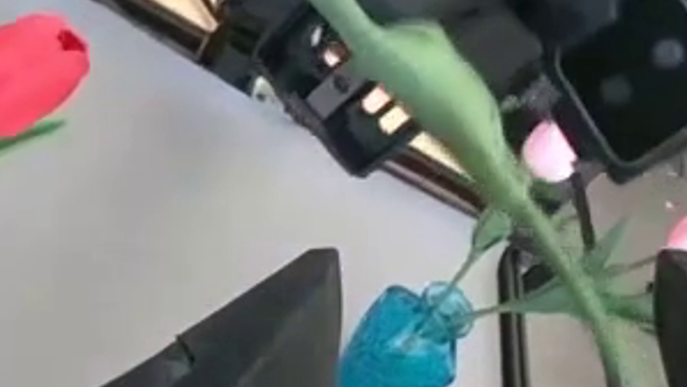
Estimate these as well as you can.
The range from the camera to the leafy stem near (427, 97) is 131 millimetres.
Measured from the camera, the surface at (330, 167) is 763 millimetres away.
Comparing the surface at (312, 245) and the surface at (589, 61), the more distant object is the surface at (312, 245).
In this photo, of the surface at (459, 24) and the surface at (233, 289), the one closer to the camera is the surface at (459, 24).
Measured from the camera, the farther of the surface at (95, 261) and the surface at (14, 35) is the surface at (95, 261).
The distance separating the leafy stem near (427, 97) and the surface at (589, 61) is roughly 101 millimetres.
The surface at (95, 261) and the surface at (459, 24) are 459 millimetres apart.
